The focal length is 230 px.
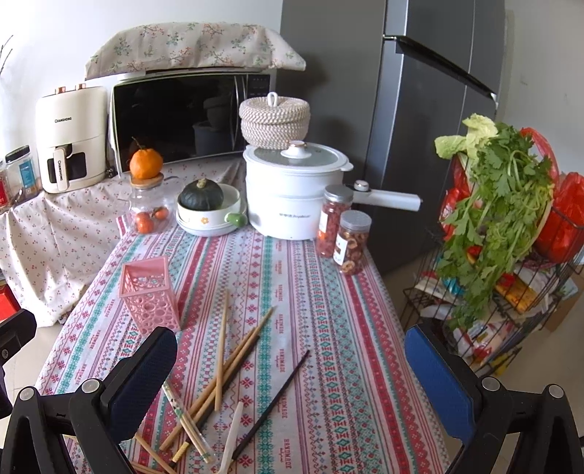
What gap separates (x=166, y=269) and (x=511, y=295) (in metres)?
0.561

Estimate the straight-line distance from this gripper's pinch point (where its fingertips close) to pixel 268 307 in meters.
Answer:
0.339

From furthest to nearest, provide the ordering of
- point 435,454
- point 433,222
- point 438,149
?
point 433,222
point 438,149
point 435,454

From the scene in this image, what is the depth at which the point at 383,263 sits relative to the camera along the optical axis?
96.5 centimetres

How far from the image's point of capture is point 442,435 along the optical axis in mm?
264

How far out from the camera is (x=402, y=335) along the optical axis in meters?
0.420

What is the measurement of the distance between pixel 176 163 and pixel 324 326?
628 mm

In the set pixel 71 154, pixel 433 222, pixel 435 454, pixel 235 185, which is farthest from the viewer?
pixel 433 222

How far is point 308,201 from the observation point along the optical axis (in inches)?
21.79

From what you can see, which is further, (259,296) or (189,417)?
(259,296)

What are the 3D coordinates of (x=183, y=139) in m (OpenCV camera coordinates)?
(-0.310, -0.296, 0.672)

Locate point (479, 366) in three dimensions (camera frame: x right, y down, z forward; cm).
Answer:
(38.0, 25.0, 41.4)

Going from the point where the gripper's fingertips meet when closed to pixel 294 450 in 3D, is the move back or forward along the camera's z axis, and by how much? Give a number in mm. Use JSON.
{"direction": "forward", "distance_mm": 124}

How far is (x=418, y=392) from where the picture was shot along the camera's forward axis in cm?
32.1

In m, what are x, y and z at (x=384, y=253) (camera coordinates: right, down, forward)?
(0.326, 0.031, 0.930)

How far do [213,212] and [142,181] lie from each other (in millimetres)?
200

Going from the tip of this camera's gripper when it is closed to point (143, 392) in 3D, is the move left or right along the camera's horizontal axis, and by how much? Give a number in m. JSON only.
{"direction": "left", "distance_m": 0.052}

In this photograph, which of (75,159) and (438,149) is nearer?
(438,149)

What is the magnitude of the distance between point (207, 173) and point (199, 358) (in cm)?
60.9

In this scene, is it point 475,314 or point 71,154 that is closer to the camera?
point 475,314

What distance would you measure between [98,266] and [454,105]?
1.333m

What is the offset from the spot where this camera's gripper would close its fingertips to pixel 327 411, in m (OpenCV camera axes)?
(0.044, 0.181, 0.174)

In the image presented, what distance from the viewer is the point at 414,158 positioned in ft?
2.449

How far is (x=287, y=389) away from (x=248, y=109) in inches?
22.02

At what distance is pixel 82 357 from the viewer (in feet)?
1.001

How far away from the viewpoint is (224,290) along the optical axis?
0.481m

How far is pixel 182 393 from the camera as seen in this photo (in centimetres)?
30.4
